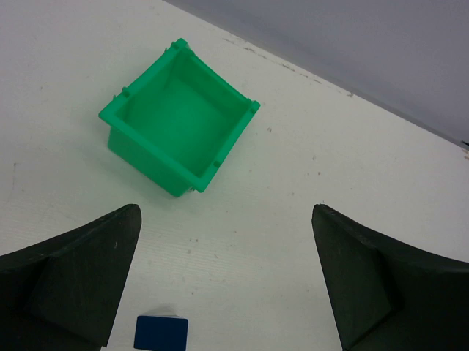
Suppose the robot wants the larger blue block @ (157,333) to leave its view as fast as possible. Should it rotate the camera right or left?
right
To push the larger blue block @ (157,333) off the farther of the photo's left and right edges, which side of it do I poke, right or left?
left
